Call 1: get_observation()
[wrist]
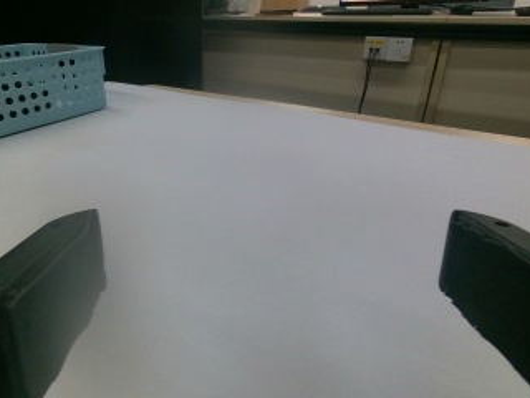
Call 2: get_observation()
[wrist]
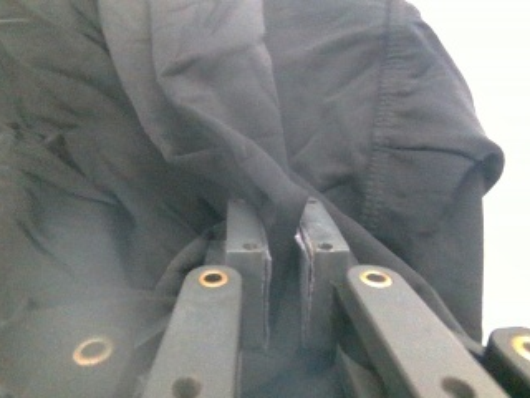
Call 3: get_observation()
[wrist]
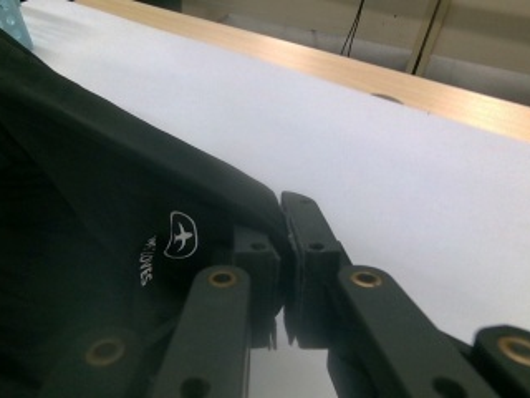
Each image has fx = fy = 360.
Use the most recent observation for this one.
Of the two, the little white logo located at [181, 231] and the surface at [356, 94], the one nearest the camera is the little white logo located at [181, 231].
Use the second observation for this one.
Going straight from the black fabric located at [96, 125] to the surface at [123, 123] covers 0.4 inches.
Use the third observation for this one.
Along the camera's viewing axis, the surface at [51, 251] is 7.8 inches out.
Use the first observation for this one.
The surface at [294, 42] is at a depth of 59.8 inches.
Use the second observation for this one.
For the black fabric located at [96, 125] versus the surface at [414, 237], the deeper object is the black fabric located at [96, 125].
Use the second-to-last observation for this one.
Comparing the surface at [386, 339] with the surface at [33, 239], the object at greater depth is the surface at [33, 239].
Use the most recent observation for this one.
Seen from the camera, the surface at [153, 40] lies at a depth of 17.0 inches.
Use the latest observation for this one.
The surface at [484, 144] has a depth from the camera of 12.4 inches.
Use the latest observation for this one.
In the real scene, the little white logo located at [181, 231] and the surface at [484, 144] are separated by 11.7 inches, point to point.
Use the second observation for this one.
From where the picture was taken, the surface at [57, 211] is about 4.6 inches away.
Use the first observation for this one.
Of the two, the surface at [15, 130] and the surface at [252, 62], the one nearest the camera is the surface at [15, 130].
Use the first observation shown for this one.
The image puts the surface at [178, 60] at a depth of 53.4 inches.
